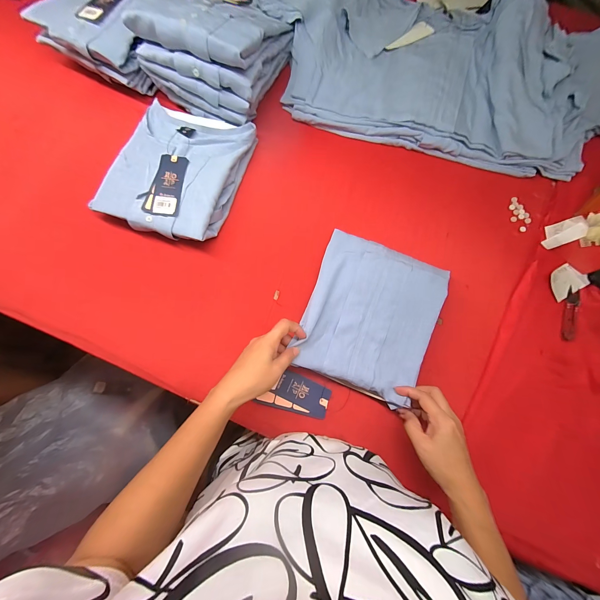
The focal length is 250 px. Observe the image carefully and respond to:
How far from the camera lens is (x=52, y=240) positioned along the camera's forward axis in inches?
17.79

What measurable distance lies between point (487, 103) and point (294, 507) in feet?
2.498

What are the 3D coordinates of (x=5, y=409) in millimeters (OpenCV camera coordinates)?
(-912, 340, 780)

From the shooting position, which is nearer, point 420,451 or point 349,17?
point 420,451

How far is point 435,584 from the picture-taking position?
0.573 feet

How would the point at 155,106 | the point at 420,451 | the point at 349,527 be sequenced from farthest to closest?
the point at 155,106
the point at 420,451
the point at 349,527

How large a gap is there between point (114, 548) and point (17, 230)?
0.530 m

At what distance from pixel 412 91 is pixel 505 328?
0.492 m

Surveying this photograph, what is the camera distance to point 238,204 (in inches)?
19.30

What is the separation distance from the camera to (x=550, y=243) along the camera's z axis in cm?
46.4

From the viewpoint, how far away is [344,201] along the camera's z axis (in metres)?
0.493

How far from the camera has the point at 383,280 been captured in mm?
416

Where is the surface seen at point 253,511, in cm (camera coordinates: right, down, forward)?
(-3.5, 16.1, 19.2)

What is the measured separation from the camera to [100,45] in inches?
18.41

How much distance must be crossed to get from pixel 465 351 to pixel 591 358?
210 mm

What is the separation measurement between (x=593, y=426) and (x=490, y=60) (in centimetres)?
72.4

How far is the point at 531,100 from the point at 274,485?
0.793m

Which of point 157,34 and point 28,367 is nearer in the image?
point 157,34

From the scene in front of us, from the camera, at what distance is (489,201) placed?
0.503 m

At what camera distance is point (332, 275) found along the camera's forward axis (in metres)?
0.420

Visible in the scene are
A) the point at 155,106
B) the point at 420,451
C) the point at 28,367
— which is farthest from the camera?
the point at 28,367

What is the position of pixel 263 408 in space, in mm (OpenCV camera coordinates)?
(-59, 177, 411)
